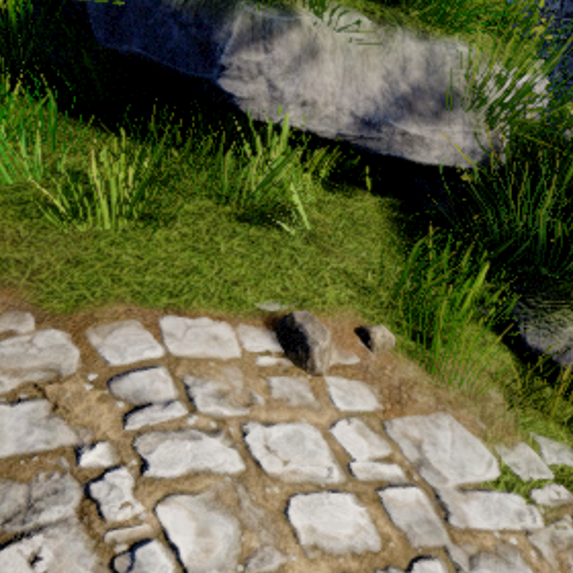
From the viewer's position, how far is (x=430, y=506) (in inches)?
97.7

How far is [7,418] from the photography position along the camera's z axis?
2.24m

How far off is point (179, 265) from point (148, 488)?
1.38 meters

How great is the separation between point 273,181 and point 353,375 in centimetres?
140

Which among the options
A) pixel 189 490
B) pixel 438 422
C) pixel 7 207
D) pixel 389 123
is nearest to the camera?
pixel 189 490

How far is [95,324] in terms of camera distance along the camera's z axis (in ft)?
8.93

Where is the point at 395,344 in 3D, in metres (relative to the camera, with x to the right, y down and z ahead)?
(0.56, 0.31, 3.35)

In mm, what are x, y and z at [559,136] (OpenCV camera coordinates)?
(1709, -921, 4183)

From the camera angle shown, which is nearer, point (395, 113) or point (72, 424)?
point (72, 424)

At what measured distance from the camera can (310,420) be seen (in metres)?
2.65

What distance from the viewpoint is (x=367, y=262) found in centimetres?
388

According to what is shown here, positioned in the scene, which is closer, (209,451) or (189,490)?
(189,490)

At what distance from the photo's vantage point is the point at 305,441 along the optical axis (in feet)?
8.31

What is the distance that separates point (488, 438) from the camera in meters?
3.05

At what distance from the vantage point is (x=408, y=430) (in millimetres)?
2843

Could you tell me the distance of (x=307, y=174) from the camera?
410 centimetres

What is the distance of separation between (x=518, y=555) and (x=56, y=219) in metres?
2.61

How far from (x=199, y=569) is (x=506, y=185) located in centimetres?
347

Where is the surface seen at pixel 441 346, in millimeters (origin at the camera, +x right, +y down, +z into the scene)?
(781, 316, 3286)

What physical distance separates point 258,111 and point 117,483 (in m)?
2.59

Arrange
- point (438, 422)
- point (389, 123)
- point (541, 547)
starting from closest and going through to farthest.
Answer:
point (541, 547)
point (438, 422)
point (389, 123)

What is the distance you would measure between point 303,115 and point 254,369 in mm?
1869

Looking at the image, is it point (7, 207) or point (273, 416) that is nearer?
point (273, 416)
